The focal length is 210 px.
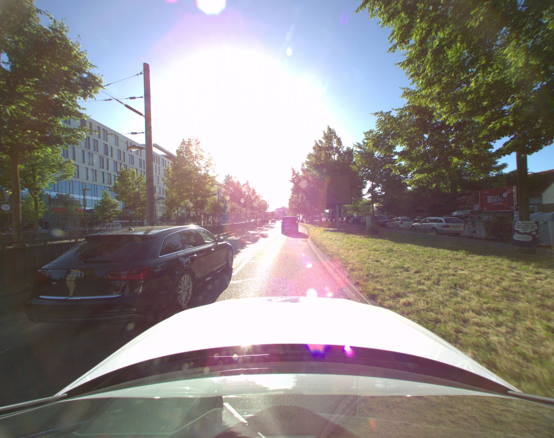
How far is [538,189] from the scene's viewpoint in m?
21.9

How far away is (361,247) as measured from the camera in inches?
359

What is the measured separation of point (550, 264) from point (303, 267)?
605 centimetres

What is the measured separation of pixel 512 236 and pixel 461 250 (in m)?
1.77

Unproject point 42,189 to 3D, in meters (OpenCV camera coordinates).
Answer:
(-16.34, -1.94, 14.22)

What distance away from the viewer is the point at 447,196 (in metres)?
30.7

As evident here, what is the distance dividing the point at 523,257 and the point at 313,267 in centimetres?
614

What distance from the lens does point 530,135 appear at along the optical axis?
427 centimetres

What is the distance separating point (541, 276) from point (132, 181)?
30.3 meters

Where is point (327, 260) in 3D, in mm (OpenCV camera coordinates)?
(1643, 1488, 7283)

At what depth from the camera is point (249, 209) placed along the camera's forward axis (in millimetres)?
39047

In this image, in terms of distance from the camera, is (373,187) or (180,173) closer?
(180,173)

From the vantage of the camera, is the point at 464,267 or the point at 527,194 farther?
the point at 527,194

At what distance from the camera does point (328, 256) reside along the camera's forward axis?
7830 millimetres

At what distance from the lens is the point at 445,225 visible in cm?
1540

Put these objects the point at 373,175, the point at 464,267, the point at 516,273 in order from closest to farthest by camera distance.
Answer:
the point at 516,273 < the point at 464,267 < the point at 373,175

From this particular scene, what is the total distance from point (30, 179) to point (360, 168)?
2256cm

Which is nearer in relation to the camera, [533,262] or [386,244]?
[533,262]

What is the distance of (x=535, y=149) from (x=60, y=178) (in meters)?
24.0

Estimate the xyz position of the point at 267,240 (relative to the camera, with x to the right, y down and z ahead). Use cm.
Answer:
(-94, 165, 1518)

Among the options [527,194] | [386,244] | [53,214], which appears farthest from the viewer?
[53,214]

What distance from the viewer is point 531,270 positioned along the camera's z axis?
4.77m

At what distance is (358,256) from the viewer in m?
7.12
